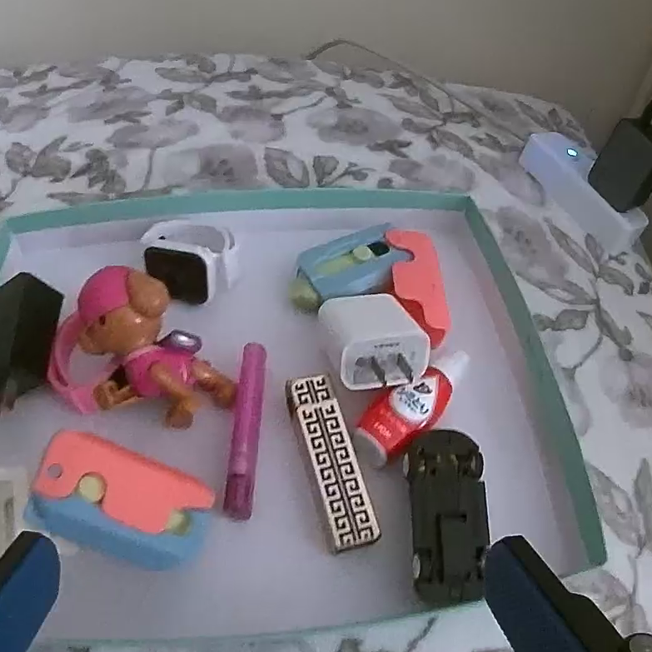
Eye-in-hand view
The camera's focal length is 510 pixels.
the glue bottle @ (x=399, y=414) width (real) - 2.4 centimeters
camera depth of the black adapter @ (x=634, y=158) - 26.4 centimeters
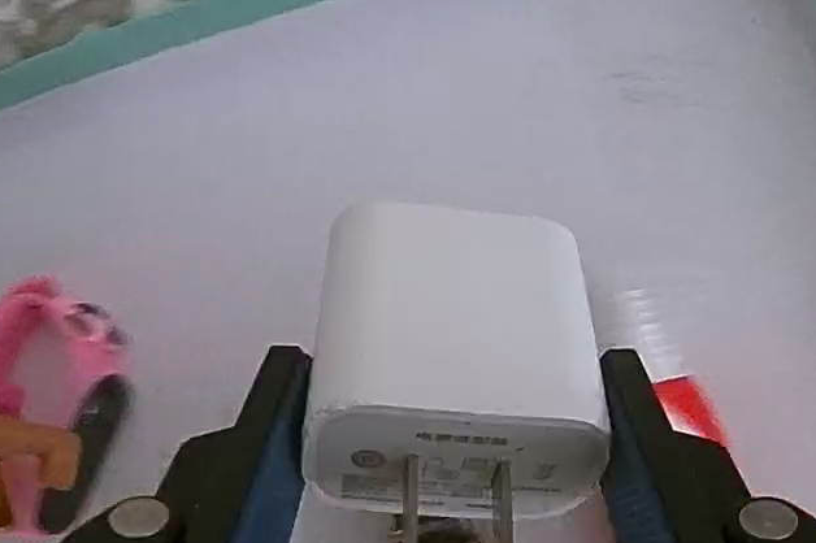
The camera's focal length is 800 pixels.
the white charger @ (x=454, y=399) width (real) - 3.8 centimeters
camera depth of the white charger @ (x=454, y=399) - 9.6 centimeters
